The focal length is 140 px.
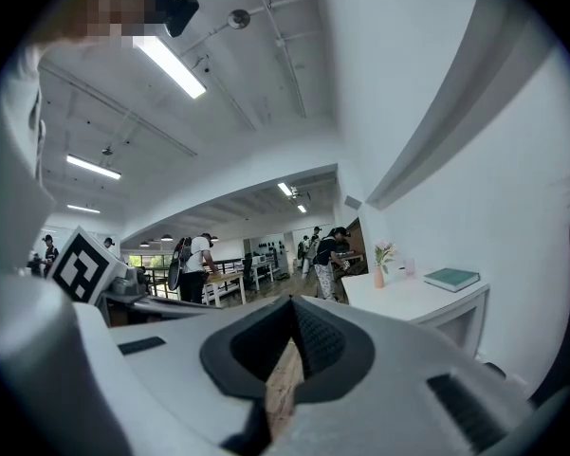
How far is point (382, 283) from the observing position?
70.6 centimetres

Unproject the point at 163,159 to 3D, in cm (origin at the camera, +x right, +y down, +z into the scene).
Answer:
(-293.4, -162.7, 266.1)

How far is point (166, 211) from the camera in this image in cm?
285.5

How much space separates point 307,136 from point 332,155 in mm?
525

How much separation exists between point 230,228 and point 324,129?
194.89 inches

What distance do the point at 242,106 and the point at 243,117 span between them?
21.4 cm

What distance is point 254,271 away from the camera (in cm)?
423.7

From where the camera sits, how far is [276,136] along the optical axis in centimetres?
214.6

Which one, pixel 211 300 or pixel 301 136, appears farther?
pixel 211 300

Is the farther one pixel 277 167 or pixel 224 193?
pixel 224 193

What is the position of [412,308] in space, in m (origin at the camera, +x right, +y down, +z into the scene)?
(0.486, 0.314, 0.394)

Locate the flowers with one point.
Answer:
(383, 252)

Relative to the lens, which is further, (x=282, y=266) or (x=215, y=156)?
(x=282, y=266)

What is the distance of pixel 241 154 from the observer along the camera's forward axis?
7.645 ft

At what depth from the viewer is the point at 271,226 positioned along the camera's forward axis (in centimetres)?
532.7

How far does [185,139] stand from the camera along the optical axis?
2.264 metres

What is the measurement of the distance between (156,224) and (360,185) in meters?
4.600

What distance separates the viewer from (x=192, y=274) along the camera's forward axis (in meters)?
1.896
